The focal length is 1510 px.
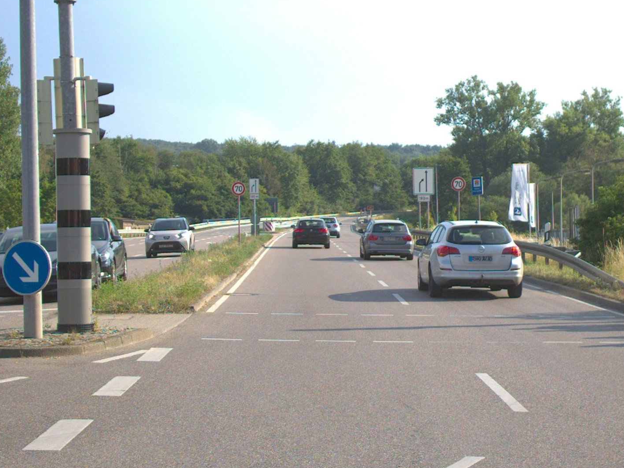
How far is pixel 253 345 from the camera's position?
17827 mm

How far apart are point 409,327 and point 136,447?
36.0ft

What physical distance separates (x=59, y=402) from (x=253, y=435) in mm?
2340

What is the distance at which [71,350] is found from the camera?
16126mm

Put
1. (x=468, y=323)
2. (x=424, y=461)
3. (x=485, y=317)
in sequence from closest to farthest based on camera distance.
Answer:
(x=424, y=461) → (x=468, y=323) → (x=485, y=317)

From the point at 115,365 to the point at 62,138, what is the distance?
453 centimetres

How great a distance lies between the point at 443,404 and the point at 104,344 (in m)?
5.34

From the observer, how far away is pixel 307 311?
2397cm

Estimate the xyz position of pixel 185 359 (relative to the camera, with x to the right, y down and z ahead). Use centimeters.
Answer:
(-134, 132, 1596)

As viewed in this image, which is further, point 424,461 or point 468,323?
point 468,323

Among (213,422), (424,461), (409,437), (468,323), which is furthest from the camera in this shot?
(468,323)

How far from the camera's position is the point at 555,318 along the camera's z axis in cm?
2293

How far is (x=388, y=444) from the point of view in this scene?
1020 centimetres

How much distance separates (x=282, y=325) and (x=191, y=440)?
422 inches

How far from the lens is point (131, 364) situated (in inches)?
603

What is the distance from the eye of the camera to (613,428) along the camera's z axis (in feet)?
35.8

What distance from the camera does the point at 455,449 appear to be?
9.94 m

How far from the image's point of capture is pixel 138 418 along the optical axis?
11455 millimetres

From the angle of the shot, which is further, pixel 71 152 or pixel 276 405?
pixel 71 152

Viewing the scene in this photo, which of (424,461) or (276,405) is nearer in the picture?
(424,461)

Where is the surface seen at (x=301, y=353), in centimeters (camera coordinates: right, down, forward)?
(-11, 132, 1677)

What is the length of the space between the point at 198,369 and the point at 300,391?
6.48 ft

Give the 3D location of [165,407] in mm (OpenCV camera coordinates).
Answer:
(-1168, 1371, 12032)
